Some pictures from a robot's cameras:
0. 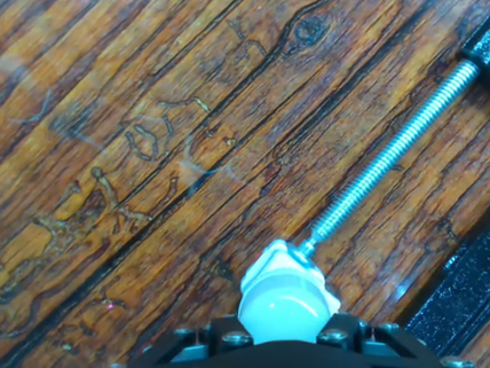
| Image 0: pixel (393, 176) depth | 360 mm |
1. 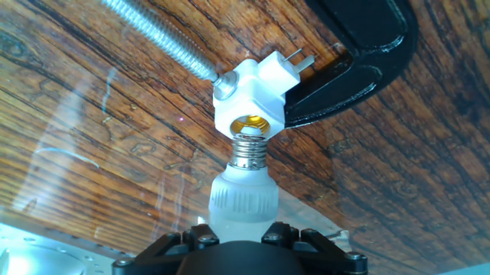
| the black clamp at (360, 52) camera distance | 236 mm |
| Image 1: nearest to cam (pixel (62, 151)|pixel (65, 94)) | Pixel (65, 94) |
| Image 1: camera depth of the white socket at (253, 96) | 236 mm |
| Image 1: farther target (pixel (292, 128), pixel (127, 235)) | Pixel (127, 235) |
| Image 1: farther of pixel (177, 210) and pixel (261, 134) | Pixel (177, 210) |
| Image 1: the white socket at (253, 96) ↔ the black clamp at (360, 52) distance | 78 mm |
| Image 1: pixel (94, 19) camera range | 234 mm |
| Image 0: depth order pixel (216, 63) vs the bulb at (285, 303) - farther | Pixel (216, 63) |
